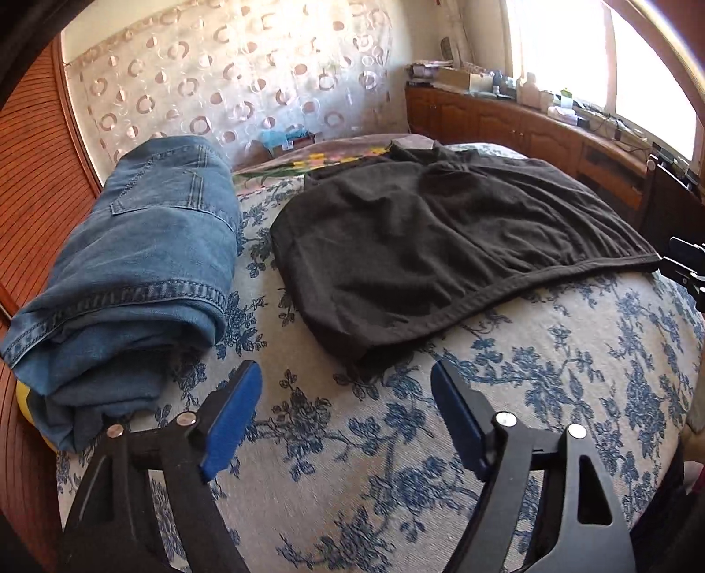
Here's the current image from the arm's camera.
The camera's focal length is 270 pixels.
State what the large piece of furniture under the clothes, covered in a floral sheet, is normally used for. Sleeping or resting
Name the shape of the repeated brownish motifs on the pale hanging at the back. Rings or circles
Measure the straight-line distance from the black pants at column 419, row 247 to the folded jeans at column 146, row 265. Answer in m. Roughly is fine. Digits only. 0.17
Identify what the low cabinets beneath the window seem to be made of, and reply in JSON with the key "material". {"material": "wood"}
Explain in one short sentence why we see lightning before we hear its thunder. Light travels much faster than sound.
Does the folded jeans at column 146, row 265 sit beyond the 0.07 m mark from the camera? Yes.
